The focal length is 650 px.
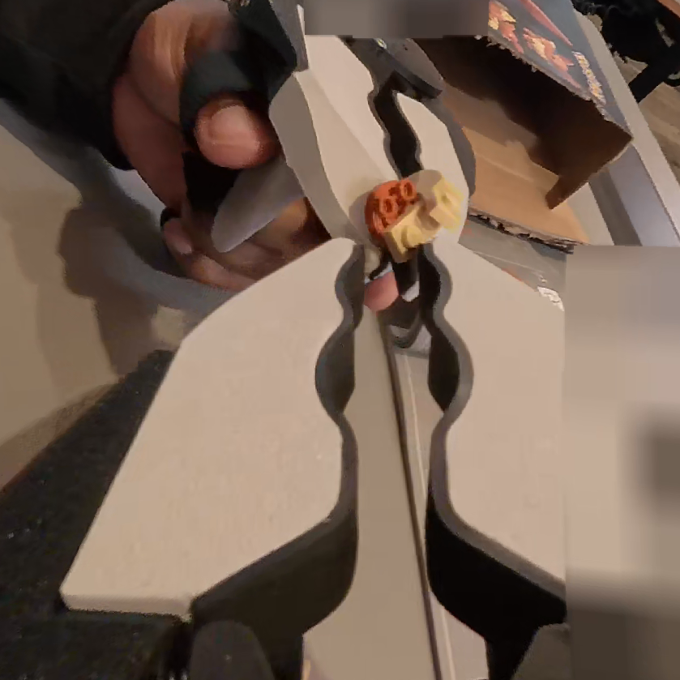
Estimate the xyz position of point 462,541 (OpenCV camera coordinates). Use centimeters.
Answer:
(1.3, 2.1, 7.1)

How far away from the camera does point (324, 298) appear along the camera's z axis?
0.11 meters

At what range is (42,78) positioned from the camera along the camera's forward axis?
251 millimetres

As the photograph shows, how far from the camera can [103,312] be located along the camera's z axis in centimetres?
26.4

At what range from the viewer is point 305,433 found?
0.08 metres

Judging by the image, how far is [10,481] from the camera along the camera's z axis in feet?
0.72

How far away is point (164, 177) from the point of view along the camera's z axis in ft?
0.83

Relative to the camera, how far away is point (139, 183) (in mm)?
302

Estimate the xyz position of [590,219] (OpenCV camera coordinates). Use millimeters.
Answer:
(215, -105, 532)

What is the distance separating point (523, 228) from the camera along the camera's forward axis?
42.7 centimetres

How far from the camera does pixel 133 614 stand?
6.6 centimetres

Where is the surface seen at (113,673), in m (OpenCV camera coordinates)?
(-0.019, 0.029, 0.062)

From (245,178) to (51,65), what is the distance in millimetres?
111
